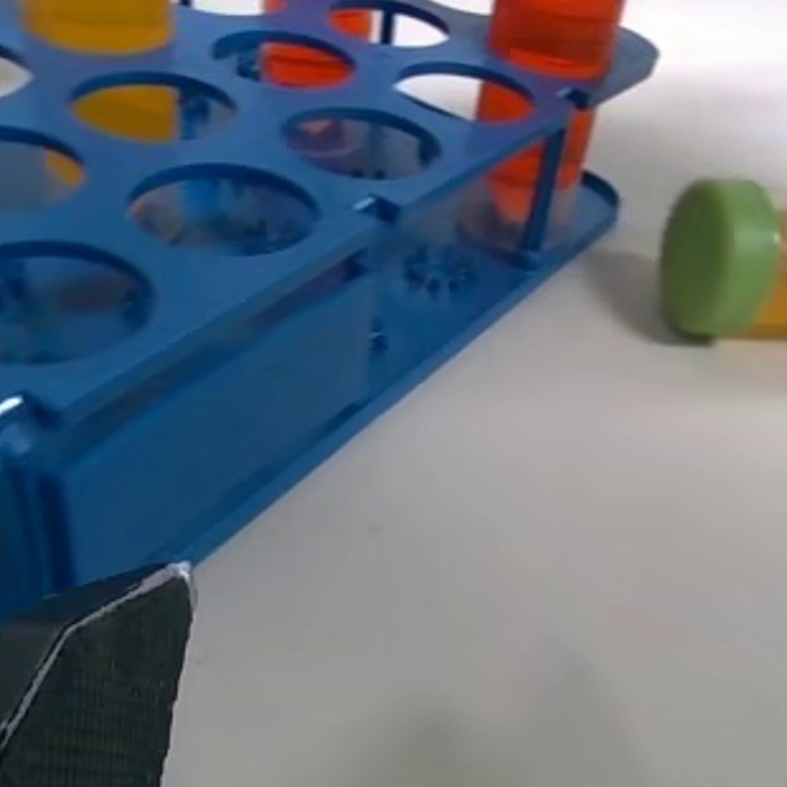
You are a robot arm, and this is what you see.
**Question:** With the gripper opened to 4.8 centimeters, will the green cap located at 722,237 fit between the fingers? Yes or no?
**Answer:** yes

